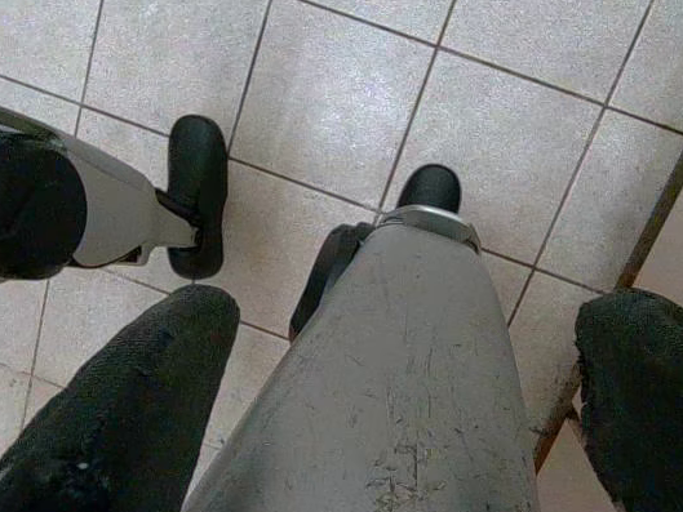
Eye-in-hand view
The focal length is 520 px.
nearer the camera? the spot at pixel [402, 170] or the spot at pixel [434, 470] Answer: The spot at pixel [434, 470].
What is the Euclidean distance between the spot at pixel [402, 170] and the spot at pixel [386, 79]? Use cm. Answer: 10.0 cm.
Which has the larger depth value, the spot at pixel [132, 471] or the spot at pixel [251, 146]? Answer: The spot at pixel [251, 146].
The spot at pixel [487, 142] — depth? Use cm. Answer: 56.0 cm.
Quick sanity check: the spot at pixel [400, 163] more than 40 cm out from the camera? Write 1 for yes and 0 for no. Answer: 1
